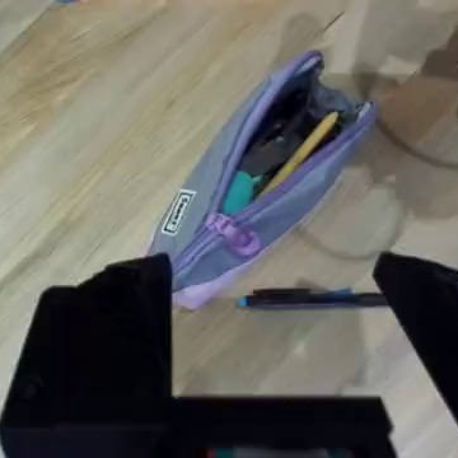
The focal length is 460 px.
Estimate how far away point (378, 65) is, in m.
0.437
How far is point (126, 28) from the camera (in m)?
0.472
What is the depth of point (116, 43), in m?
0.469
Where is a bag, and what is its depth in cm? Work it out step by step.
Pixel: (220, 227)
Opposite edges: (210, 147), (299, 219)
Size in the image = √((299 − 210)² + (219 − 147)²) = 114 px
Real size ≈ 8.6 cm
Depth = focal length × real size / size in the image = 460 × 8.6 / 114 = 34.7 cm
